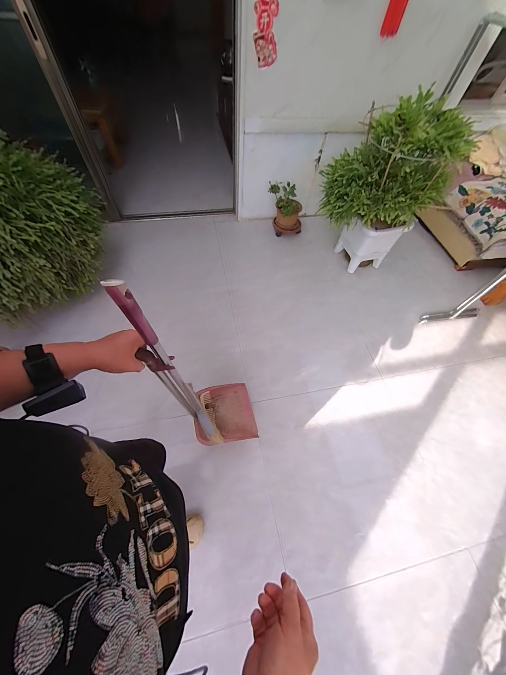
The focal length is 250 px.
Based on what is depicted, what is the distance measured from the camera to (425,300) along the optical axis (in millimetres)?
1987

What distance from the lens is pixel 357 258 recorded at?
1.816 meters

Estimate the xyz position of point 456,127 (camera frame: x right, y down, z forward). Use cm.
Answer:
(95.8, -99.0, 116.7)

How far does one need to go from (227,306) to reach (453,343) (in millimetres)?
1531

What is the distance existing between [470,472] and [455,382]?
49.3 centimetres

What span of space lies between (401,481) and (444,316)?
3.775ft

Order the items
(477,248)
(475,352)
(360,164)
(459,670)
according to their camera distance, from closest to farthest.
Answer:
1. (459,670)
2. (360,164)
3. (475,352)
4. (477,248)

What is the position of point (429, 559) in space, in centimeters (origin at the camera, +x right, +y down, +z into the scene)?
(74.9, 93.8, 105.0)

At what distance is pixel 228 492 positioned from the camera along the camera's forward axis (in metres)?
1.134

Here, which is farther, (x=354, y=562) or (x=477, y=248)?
(x=477, y=248)

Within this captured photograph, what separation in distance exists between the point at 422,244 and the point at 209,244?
1806 mm

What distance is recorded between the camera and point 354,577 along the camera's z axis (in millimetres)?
1008

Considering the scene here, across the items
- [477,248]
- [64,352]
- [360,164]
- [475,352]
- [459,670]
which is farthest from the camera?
[477,248]

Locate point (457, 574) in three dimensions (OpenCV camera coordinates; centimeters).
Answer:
(84.7, 98.2, 103.0)

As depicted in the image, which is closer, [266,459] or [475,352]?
[266,459]

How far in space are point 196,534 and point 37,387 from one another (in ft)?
3.255

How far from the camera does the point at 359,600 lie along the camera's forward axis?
0.975 meters

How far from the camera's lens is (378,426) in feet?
4.334

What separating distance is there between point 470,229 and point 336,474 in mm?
2006

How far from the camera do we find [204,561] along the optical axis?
101.4 cm

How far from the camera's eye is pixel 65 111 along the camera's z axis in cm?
158.6

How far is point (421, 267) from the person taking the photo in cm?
213.3

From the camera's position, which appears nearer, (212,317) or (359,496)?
(359,496)
